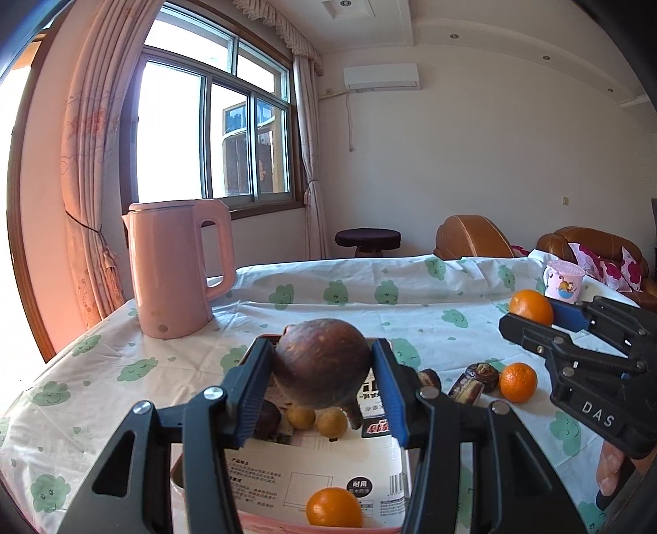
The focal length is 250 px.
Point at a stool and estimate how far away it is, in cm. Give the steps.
Location: (368, 242)
Edge pixels: (335, 242), (400, 242)
Span in the image = 400 - 335 = 65 px
True span ≈ 56.5 cm
Depth = focal length * true span / span in the image = 250 * 56.5 / 65 = 217.3 cm
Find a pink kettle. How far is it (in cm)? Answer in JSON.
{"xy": [174, 295], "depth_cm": 33.8}
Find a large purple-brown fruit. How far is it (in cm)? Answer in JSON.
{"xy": [322, 358], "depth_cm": 10.1}
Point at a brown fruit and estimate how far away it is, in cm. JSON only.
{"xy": [302, 417], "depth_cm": 19.0}
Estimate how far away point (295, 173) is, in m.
2.23
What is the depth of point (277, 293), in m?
0.45
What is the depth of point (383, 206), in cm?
241.7
